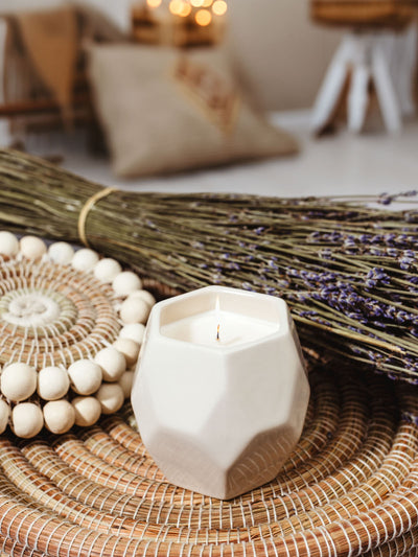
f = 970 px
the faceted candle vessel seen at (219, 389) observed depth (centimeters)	45
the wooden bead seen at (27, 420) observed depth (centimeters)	52
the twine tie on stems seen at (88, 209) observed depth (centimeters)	64
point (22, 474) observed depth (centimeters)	50
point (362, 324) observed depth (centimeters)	54
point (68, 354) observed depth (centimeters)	54
